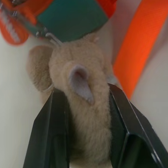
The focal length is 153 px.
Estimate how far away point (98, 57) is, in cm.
8.6
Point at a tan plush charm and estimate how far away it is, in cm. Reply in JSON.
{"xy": [77, 79], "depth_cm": 7.1}
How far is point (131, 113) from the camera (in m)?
0.063
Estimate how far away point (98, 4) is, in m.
0.097
